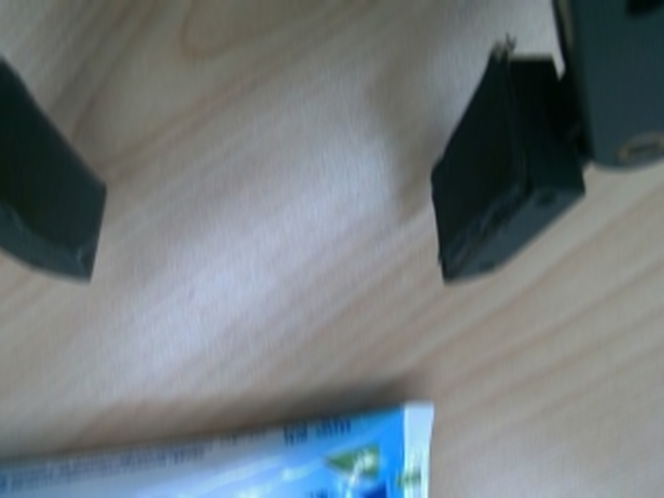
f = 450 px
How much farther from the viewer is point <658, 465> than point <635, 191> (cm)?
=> 3.7
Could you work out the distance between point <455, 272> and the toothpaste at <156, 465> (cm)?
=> 9.6
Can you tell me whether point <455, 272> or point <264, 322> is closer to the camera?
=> point <455, 272>
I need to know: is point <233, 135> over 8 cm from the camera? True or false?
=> True.
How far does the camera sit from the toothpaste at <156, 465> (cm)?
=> 12.1
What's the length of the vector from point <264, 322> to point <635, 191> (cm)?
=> 10.2
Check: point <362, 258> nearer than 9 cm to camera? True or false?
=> False.
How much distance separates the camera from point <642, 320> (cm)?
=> 13.5
